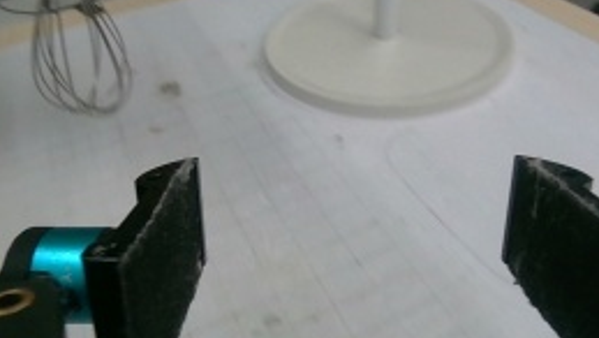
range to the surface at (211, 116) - 0.381 m
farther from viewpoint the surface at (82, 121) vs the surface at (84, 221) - the surface at (82, 121)
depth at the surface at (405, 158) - 0.327 m
